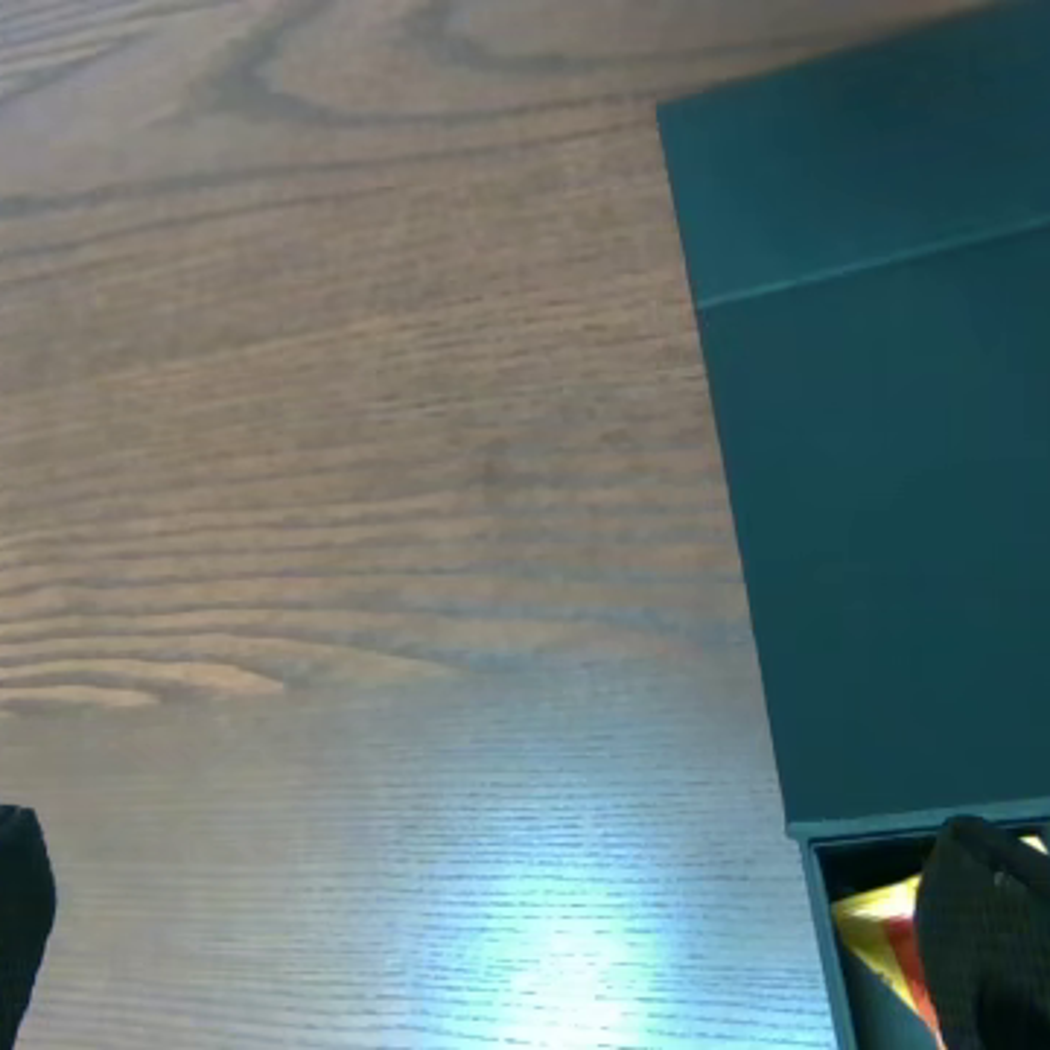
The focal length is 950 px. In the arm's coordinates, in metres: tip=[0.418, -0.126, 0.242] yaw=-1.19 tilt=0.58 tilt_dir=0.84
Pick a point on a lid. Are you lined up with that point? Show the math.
Lid: at (1042, 217)
Where the gripper would land: (668, 663)
Gap right in the picture ≈ 0.119 m
Gap up in the picture ≈ 0.146 m
Picture right, in the arm's axes = (cos(yaw), sin(yaw)) = (cos(-1.19), sin(-1.19)) = (0.372, -0.928)
Picture up, in the arm's axes = (-sin(yaw), cos(yaw)) = (0.928, 0.372)
Move = gap right * picture right + gap up * picture up = 0.119 * (0.372, -0.928) + 0.146 * (0.928, 0.372) = (0.180, -0.056) m
Goal = tip + move = (0.418, -0.126) + (0.180, -0.056) = (0.598, -0.182) m
Length of the move = sqrt(0.180^2 + (-0.056)^2) = 0.189 m
Lined up (within 0.02 m)? 0.189 >= 0.02, so no
